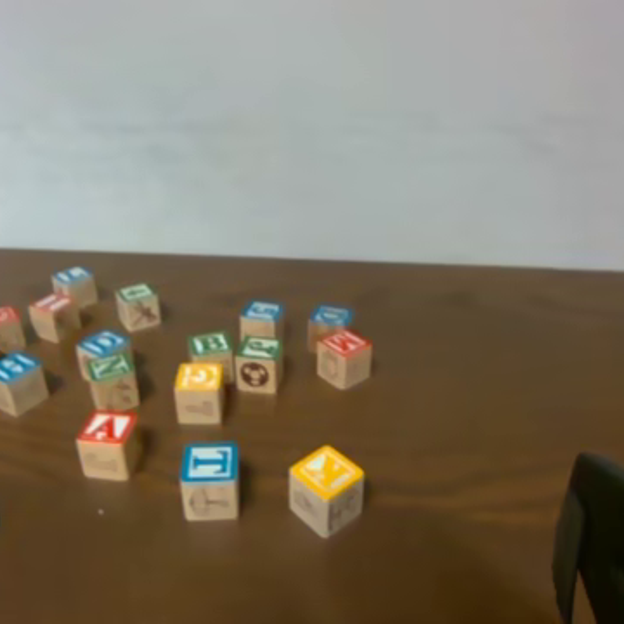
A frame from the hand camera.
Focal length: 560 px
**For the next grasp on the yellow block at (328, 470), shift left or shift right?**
Right

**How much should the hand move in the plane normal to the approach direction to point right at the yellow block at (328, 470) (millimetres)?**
31 millimetres to the right / 136 millimetres down

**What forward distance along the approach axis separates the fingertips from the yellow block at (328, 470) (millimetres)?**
171 millimetres

